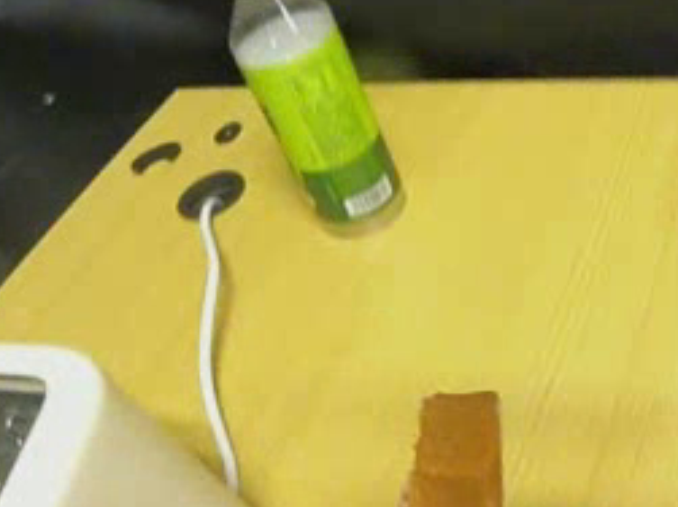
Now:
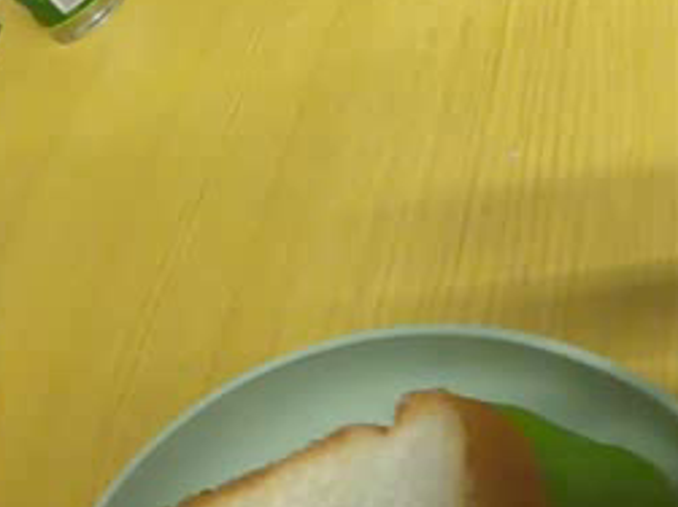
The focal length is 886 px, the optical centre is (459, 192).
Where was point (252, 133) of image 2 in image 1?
[566, 412]
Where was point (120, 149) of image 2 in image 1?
[419, 383]
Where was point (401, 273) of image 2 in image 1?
out of view
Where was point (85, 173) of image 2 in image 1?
[379, 396]
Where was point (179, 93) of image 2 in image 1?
[481, 342]
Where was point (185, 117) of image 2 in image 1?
[491, 372]
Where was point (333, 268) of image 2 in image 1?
out of view
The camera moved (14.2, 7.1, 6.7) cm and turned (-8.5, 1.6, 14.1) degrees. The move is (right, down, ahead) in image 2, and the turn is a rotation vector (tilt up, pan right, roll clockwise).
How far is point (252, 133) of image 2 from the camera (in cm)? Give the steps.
Same point in image 1: (566, 412)
Lens distortion: too large to triangulate
Depth ≈ 35.2 cm
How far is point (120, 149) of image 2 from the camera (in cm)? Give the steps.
Same point in image 1: (419, 383)
Lens distortion: too large to triangulate
Depth ≈ 38.6 cm
